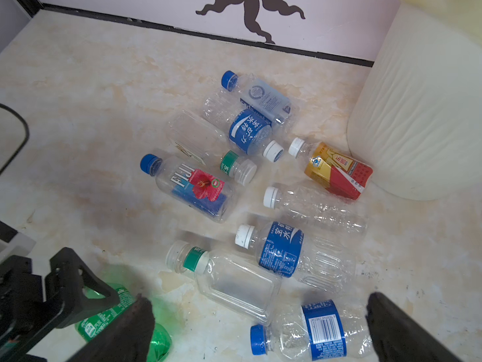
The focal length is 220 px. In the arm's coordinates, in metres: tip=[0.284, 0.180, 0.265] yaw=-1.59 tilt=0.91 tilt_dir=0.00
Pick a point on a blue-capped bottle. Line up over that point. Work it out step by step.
Blue-capped bottle: pixel (322, 330)
Going straight down, the gripper lands at: (260, 296)
Error right in the image ≈ 0.073 m
Error up in the image ≈ -0.034 m
Image right, in the arm's axes = (cos(yaw), sin(yaw)) = (cos(-1.59), sin(-1.59)) = (-0.019, -1.000)
Image up, in the arm's axes = (-sin(yaw), cos(yaw)) = (1.000, -0.019)
Move = error right · image right + error up · image up = 0.073 · (-0.019, -1.000) + (-0.034) · (1.000, -0.019) = (-0.035, -0.072) m
Target = tip + move = (0.284, 0.180) + (-0.035, -0.072) = (0.249, 0.108) m
Distance to move = √((-0.035)² + (-0.072)²) = 0.080 m
Lined up already (within 0.02 m)? 0.080 ≥ 0.02, so no
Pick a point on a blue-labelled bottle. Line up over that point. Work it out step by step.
Blue-labelled bottle: pixel (298, 254)
Going straight down, the gripper lands at: (260, 296)
Error right in the image ≈ 0.049 m
Error up in the image ≈ 0.046 m
Image right, in the arm's axes = (cos(yaw), sin(yaw)) = (cos(-1.59), sin(-1.59)) = (-0.019, -1.000)
Image up, in the arm's axes = (-sin(yaw), cos(yaw)) = (1.000, -0.019)
Move = error right · image right + error up · image up = 0.049 · (-0.019, -1.000) + 0.046 · (1.000, -0.019) = (0.045, -0.050) m
Target = tip + move = (0.284, 0.180) + (0.045, -0.050) = (0.329, 0.130) m
Distance to move = √(0.045² + (-0.050)²) = 0.067 m
Lined up already (within 0.02 m)? 0.067 ≥ 0.02, so no
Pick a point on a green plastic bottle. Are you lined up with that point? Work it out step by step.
Green plastic bottle: pixel (89, 327)
Going straight down, the gripper lands at: (260, 296)
Error right in the image ≈ -0.199 m
Error up in the image ≈ -0.029 m
Image right, in the arm's axes = (cos(yaw), sin(yaw)) = (cos(-1.59), sin(-1.59)) = (-0.019, -1.000)
Image up, in the arm's axes = (-sin(yaw), cos(yaw)) = (1.000, -0.019)
Move = error right · image right + error up · image up = -0.199 · (-0.019, -1.000) + (-0.029) · (1.000, -0.019) = (-0.025, 0.200) m
Target = tip + move = (0.284, 0.180) + (-0.025, 0.200) = (0.259, 0.380) m
Distance to move = √((-0.025)² + 0.200²) = 0.202 m
Lined up (within 0.02 m)? 0.202 ≥ 0.02, so no
